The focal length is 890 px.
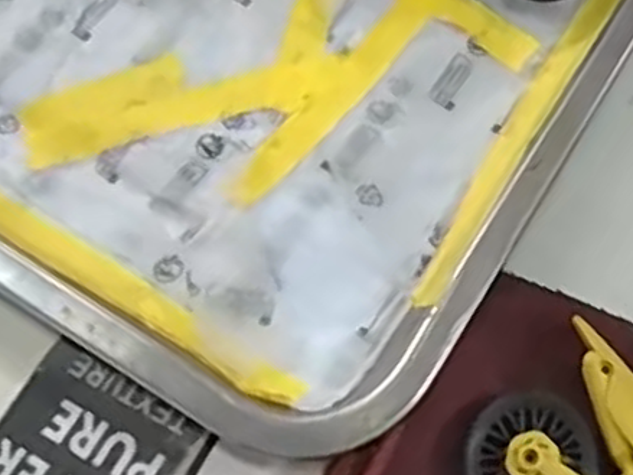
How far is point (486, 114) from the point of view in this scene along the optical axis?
1.000 feet

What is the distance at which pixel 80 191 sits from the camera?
320mm

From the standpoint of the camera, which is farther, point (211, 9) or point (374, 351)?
point (211, 9)

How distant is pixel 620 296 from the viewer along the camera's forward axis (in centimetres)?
27.5

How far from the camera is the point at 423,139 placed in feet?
1.00

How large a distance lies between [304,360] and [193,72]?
4.50 inches

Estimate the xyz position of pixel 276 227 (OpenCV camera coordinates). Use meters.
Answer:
(-0.012, -0.004, 0.301)

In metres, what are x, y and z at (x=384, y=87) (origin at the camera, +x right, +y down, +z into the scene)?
(0.024, -0.053, 0.316)

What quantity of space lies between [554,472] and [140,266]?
146mm

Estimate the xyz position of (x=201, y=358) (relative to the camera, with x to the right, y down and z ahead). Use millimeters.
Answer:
(-33, 35, 278)

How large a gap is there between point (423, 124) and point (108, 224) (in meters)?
0.11

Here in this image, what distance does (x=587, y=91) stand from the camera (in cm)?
28.6

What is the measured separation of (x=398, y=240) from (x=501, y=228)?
0.120 ft

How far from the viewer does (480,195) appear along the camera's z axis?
288mm

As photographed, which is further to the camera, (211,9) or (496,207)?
(211,9)

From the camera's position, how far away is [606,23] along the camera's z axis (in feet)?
0.98

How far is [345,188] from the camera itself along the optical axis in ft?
0.99

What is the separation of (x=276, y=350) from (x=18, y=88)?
0.14m

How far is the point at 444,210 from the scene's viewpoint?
0.29 m

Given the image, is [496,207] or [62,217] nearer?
[496,207]
